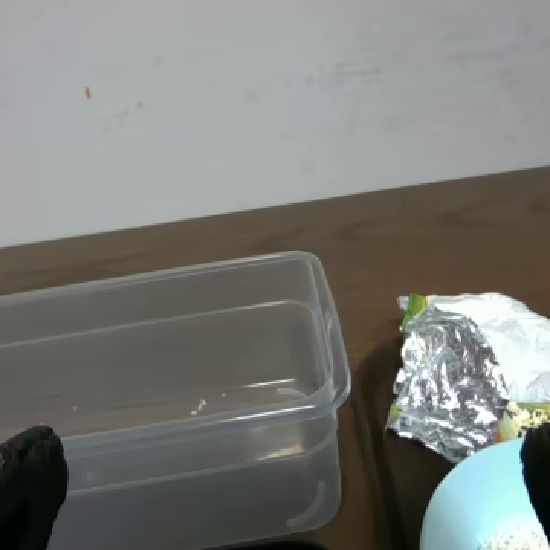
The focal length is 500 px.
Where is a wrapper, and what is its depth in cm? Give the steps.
Position in the image: (471, 384)
Opposite edges: (447, 461), (470, 317)
Size in pixels = sqrt((470 - 447)**2 + (461 - 317)**2) = 146 px
Physical size ~ 8.3 cm
Depth = focal length * physical size / size in pixels = 500 * 8.3 / 146 = 28.4 cm
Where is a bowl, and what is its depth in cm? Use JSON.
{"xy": [517, 504], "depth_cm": 22.6}
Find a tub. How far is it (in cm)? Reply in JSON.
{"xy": [75, 384], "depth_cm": 34.4}
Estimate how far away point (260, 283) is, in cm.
30.9
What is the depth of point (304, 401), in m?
0.204
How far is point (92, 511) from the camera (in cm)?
22.9
